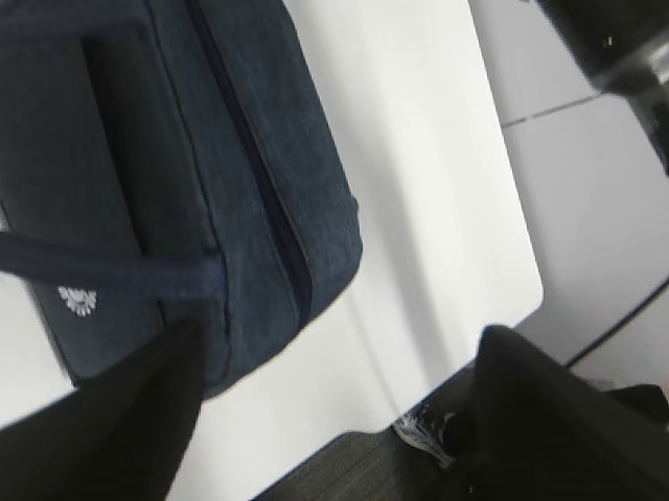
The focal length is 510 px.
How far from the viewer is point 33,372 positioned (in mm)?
349

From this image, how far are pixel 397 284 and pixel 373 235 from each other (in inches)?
2.44

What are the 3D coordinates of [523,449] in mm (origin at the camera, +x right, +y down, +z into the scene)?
(36, 41, 99)

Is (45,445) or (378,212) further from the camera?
(378,212)

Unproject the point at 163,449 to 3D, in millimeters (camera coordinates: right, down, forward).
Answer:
(-33, 41, 99)

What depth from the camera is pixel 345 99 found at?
56.2 centimetres

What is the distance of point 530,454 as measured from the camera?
96 millimetres

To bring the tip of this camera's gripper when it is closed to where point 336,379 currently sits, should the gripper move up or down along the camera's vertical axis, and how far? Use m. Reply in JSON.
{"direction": "down", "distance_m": 0.109}

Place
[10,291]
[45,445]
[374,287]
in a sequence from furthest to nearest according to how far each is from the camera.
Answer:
[374,287]
[10,291]
[45,445]

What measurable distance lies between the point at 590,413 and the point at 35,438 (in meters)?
0.081

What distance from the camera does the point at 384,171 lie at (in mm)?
584

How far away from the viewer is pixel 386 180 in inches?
22.95

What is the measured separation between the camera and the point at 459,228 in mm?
652

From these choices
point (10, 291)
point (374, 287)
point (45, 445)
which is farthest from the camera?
point (374, 287)

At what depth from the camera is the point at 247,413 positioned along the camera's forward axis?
1.428ft

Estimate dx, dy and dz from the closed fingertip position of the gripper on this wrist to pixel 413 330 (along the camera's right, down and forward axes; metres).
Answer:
(0.086, 0.076, 0.453)

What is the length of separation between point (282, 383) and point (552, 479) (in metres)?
0.393

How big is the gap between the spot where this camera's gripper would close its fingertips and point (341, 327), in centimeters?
39.5

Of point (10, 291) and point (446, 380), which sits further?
point (446, 380)

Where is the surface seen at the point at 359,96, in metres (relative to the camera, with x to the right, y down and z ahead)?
(0.028, -0.153, 0.574)

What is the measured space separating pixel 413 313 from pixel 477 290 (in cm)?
12.3

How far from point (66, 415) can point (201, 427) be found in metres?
0.362

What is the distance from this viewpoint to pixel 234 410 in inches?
16.90

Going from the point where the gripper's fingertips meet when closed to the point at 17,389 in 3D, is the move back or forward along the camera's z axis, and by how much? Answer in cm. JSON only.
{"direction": "forward", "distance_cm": 22.1}

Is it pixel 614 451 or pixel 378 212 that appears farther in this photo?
pixel 378 212

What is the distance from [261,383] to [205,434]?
0.202ft

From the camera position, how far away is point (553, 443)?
87 mm
